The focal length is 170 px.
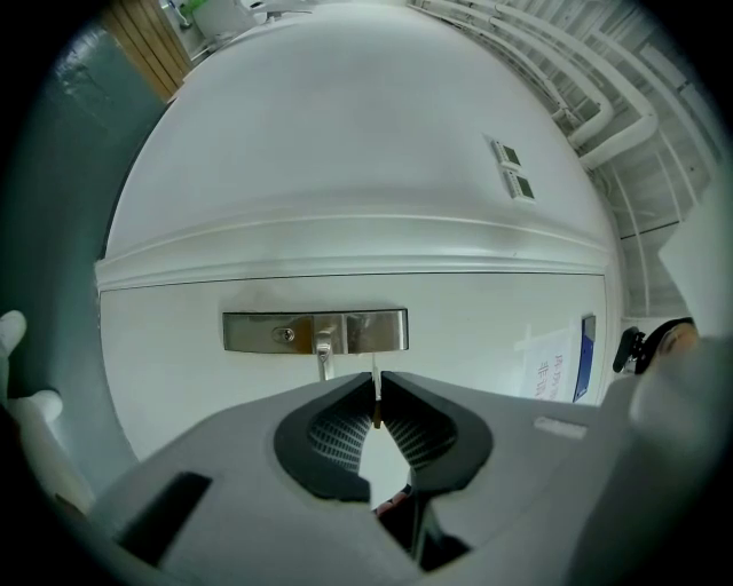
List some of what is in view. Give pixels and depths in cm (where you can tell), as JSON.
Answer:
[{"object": "lock plate", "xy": [315, 333], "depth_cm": 26.6}, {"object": "bare keyhole", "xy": [284, 334], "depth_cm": 26.2}, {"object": "key", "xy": [377, 390]}]

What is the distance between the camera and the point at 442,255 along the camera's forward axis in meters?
0.291

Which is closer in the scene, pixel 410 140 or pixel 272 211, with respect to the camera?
pixel 272 211

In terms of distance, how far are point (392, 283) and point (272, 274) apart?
0.680 ft

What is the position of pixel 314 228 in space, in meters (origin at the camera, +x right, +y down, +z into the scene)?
(-0.091, -0.105, 0.269)

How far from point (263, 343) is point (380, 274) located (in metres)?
0.232

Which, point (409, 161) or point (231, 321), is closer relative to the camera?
point (231, 321)

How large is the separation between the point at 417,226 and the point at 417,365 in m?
0.241

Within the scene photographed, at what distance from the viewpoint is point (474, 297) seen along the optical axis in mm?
300

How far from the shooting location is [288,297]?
0.893 ft

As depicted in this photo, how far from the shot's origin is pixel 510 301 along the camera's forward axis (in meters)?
0.306

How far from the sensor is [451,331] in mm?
290

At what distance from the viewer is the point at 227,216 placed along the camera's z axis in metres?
0.266

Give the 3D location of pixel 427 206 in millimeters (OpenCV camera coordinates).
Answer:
(108, -158, 293)

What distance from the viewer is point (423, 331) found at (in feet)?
0.939

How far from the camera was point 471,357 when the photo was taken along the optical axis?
0.289m

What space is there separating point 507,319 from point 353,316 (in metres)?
0.316
